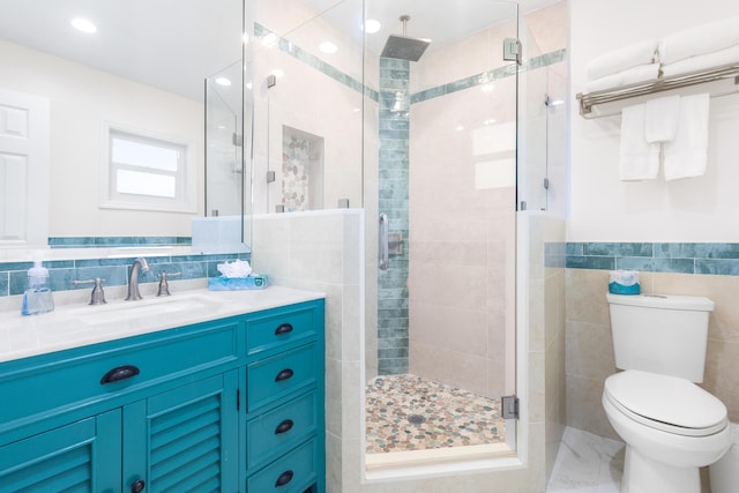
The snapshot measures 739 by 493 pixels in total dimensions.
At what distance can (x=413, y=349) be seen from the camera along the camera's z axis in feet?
8.52

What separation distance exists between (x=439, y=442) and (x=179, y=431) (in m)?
1.24

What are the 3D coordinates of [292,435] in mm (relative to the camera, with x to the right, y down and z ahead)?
(-307, 757, 1416)

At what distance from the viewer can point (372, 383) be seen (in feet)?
7.70

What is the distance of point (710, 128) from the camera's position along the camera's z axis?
1742mm

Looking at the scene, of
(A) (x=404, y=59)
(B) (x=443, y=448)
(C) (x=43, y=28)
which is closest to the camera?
(C) (x=43, y=28)

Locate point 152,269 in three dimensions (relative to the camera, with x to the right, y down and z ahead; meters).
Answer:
(-0.96, 0.10, 1.57)

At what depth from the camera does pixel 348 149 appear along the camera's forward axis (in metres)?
1.92

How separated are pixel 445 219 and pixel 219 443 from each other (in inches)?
74.6

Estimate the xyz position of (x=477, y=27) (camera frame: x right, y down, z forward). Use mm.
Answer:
(629, -1278, 2064)

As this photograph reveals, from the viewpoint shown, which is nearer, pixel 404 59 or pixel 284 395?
pixel 284 395

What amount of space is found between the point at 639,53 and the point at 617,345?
145 cm

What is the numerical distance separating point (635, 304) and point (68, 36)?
8.84ft

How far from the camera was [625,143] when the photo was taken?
5.99 ft

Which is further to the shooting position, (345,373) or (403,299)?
(403,299)

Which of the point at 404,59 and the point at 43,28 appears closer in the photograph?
the point at 43,28

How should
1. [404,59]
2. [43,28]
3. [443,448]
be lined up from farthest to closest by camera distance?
[404,59] > [443,448] > [43,28]

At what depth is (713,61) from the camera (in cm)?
156

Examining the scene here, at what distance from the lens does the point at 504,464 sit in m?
1.58

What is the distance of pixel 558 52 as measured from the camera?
85.7 inches

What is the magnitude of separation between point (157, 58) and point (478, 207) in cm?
194

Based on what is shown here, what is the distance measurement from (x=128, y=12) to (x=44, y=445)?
1.61 meters

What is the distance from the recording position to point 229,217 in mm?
1854
